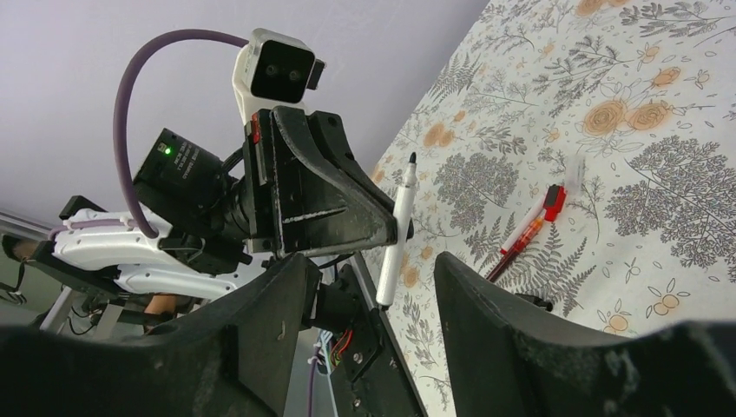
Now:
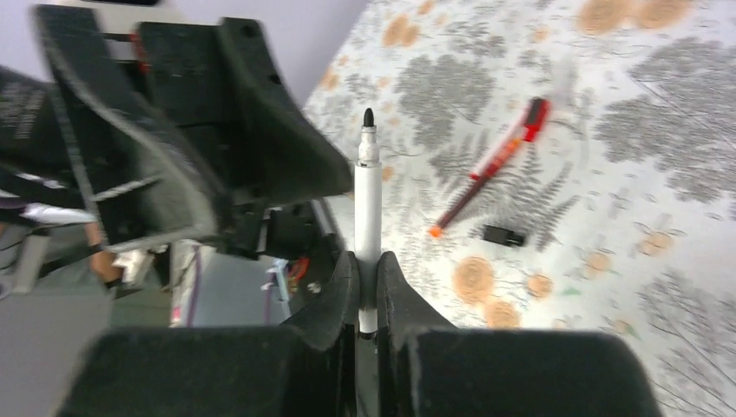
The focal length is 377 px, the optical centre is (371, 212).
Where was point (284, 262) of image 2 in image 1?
[329, 336]
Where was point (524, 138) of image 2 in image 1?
[545, 218]
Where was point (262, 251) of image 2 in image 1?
[313, 319]
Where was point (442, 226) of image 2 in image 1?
hidden
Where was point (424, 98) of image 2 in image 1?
[459, 188]
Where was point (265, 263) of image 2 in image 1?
[311, 338]
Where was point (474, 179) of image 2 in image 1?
[503, 254]
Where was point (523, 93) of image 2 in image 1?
[543, 182]
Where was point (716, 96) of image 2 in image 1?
[700, 181]
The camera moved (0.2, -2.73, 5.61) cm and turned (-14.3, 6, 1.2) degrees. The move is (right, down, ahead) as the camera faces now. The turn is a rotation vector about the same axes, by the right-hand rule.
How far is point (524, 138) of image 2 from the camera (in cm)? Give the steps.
In image 1: (545, 218)
Lens distortion: small
With the camera's turn undone = (545, 218) rotated by (14.3, -6, -1.2) degrees = (502, 121)
Parallax in x = 502 - 524 = -22 px
Pixels from centre = 502 - 371 = 131 px
Depth = (focal length * move right - pixels from centre * move ahead) / parallax = (377 * 0.2 - 131 * 5.61) / (-22) = (75.4 - 734.91) / (-22) = -659.51 / (-22) = 30.0 cm
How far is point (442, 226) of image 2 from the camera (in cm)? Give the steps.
In image 1: hidden, so can't triangulate
Depth by eye ≈ 35.3 cm
